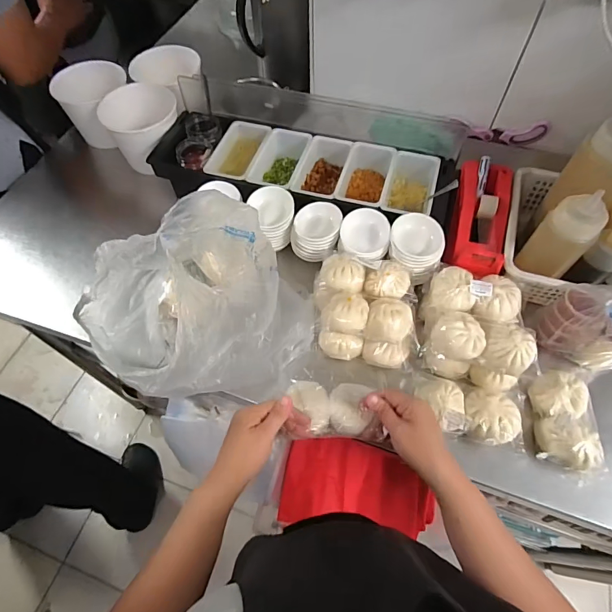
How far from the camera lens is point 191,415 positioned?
657 millimetres

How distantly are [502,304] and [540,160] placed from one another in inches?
17.24

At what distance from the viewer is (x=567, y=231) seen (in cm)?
49.7

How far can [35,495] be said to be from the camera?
0.95m

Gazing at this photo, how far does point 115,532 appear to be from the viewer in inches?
47.59

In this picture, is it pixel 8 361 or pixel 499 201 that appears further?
pixel 8 361

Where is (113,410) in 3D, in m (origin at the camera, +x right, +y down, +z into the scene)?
(-0.683, 0.370, 1.400)

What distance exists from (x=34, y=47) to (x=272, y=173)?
51.5cm

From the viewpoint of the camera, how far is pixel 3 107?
2.359ft

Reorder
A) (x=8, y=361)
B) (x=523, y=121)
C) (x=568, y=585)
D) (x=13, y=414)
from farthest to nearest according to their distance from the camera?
(x=8, y=361)
(x=568, y=585)
(x=13, y=414)
(x=523, y=121)

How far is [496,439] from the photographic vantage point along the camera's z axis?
47.1cm

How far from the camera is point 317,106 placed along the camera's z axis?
0.68 metres

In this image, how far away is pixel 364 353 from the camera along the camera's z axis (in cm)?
54.4

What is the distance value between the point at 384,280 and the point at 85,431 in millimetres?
1287

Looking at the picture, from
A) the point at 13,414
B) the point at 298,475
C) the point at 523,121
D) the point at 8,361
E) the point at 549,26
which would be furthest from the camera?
the point at 8,361

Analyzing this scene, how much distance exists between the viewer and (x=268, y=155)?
68.0cm

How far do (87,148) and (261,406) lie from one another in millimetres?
703

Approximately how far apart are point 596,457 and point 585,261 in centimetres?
25.1

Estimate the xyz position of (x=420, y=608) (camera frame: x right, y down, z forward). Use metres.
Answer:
(0.063, 0.166, 0.216)

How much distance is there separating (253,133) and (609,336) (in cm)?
61.7

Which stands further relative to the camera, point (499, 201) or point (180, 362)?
point (499, 201)

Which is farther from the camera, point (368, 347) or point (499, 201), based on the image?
point (499, 201)

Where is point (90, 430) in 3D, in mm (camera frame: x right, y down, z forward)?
(-746, 431, 1364)
